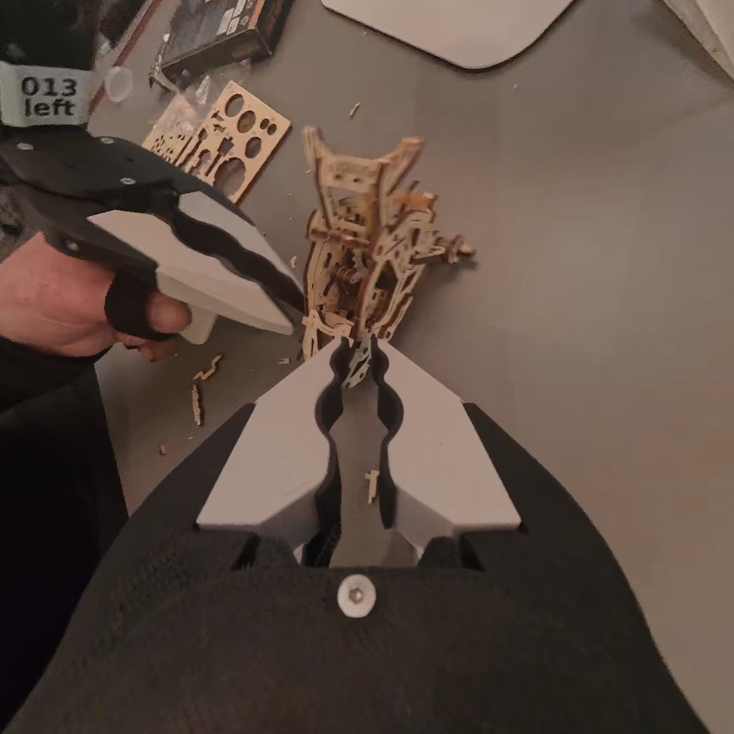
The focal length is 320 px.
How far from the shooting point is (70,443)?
28.3 centimetres

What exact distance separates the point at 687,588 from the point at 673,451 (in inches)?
1.78

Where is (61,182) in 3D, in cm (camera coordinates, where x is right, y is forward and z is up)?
(-14.0, 14.7, 8.4)

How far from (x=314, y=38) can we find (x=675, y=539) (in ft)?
1.329

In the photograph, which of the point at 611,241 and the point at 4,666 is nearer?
the point at 611,241

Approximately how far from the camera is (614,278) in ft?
0.462

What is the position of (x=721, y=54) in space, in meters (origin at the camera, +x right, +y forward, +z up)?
(0.146, 0.139, 0.129)

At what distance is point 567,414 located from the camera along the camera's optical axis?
0.137 m

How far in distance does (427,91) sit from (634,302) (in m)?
0.181

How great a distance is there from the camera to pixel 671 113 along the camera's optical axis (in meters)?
0.145

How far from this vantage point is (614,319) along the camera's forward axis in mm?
138

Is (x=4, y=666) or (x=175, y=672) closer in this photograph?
(x=175, y=672)

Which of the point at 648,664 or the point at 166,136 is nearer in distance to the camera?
the point at 648,664

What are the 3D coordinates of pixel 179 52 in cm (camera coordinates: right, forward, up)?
(-19.4, 33.7, 32.3)

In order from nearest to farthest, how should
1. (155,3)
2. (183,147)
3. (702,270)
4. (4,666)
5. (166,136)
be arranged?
(702,270), (4,666), (183,147), (166,136), (155,3)

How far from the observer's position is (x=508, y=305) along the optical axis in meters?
0.158

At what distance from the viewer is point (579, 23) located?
174 mm

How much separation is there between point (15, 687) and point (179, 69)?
0.537m

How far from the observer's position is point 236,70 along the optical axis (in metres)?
0.313

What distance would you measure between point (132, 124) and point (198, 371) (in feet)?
1.294

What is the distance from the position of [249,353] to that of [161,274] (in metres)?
0.092

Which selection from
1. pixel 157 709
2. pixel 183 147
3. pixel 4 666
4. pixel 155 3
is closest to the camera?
pixel 157 709

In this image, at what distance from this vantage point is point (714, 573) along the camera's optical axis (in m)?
0.108
